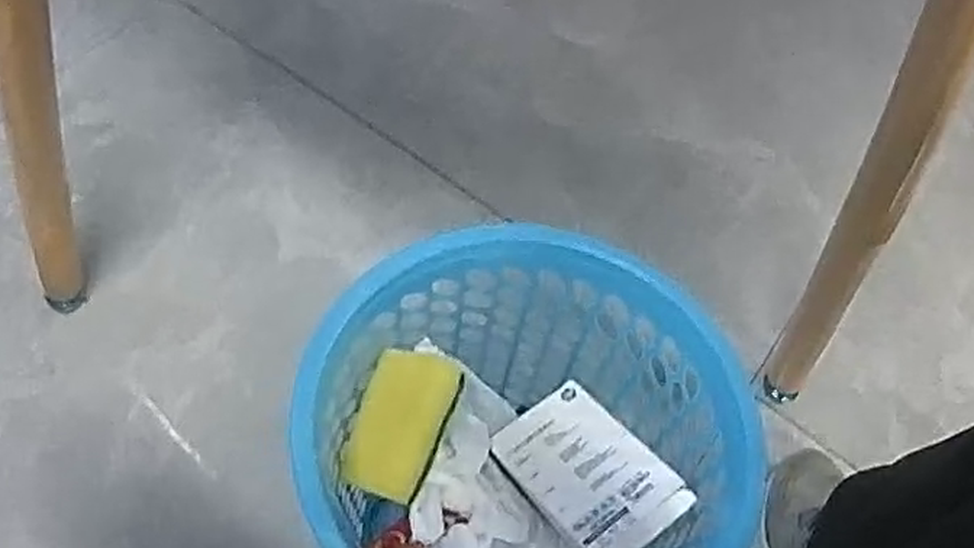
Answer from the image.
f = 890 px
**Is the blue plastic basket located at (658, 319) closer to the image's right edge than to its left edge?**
Yes.

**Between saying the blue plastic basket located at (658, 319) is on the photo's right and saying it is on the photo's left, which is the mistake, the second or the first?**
The second.

